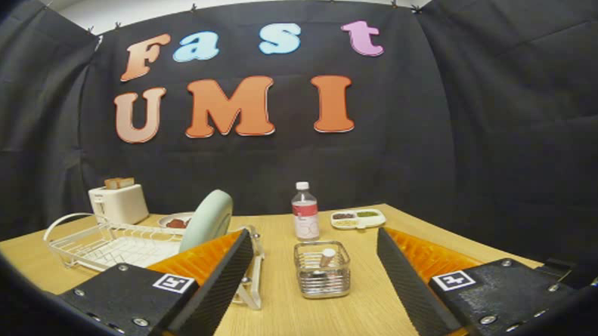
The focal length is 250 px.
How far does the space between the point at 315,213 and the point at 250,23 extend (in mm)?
931

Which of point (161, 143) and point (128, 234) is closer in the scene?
point (128, 234)

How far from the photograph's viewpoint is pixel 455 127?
34.00 inches

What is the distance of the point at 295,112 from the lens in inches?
35.44

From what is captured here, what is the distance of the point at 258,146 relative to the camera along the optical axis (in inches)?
35.37

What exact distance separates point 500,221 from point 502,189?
0.146 m

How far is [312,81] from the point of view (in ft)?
2.954

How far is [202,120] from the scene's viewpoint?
2.915ft

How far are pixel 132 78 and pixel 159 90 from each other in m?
0.195

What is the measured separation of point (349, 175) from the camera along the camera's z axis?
0.918 meters

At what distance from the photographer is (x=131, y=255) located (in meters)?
0.441

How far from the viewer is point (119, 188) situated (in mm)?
635

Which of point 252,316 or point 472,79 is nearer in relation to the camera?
point 252,316

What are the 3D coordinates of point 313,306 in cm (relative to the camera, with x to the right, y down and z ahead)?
(1.9, 24.2, 31.9)

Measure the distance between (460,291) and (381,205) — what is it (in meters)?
0.861

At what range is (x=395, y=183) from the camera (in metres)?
0.930

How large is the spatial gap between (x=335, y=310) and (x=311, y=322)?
0.143 ft

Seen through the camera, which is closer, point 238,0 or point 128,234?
point 128,234

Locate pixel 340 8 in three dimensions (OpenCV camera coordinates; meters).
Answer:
(0.187, -0.834, 0.900)

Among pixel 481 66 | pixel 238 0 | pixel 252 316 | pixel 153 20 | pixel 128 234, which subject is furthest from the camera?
pixel 238 0

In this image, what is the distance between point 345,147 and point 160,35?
104.8cm

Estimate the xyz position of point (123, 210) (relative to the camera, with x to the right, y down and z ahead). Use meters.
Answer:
(-0.539, 0.162, 0.615)

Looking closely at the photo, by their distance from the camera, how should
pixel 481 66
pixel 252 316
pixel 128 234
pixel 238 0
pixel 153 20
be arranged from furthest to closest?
pixel 238 0, pixel 153 20, pixel 481 66, pixel 128 234, pixel 252 316
